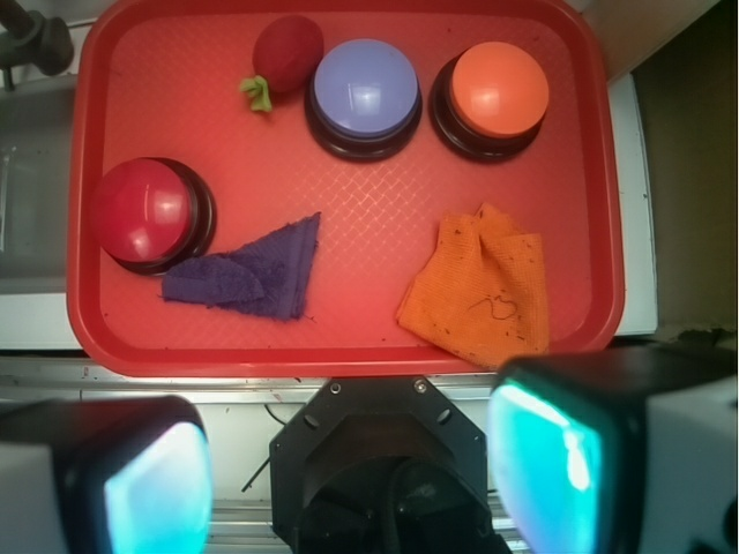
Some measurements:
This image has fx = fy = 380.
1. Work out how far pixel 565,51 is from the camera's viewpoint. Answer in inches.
11.6
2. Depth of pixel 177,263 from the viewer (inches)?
10.6
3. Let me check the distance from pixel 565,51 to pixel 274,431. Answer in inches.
14.9
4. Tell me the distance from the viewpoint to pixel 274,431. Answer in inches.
11.0
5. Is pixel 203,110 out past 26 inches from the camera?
No.
